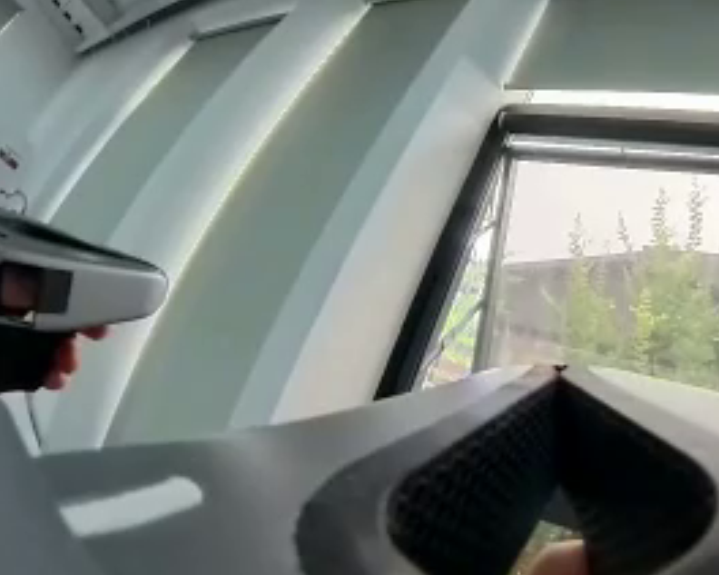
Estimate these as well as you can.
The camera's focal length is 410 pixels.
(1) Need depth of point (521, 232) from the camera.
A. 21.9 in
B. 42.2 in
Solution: B
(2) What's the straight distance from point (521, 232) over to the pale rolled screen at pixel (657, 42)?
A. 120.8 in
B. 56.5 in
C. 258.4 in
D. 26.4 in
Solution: D
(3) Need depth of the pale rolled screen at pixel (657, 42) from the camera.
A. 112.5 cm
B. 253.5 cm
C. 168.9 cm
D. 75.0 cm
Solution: D
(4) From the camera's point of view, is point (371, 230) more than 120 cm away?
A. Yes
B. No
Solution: B
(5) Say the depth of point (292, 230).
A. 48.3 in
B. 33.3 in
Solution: A
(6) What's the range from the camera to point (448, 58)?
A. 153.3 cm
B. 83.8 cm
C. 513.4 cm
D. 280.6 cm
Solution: B
